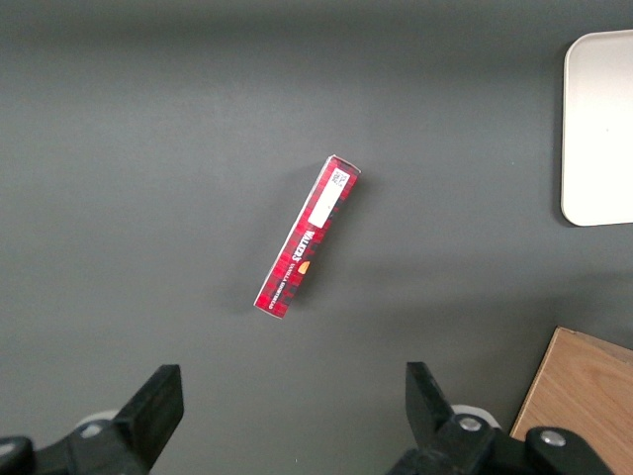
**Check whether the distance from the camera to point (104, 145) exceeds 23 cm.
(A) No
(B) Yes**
B

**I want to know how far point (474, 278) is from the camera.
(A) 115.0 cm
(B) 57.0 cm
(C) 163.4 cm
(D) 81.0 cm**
B

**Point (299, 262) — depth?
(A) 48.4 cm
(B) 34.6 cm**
A

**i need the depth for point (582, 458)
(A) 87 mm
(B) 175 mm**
A

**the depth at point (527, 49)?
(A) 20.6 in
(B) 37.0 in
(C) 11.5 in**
A

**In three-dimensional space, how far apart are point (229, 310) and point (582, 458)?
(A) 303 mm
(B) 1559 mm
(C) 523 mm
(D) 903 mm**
C

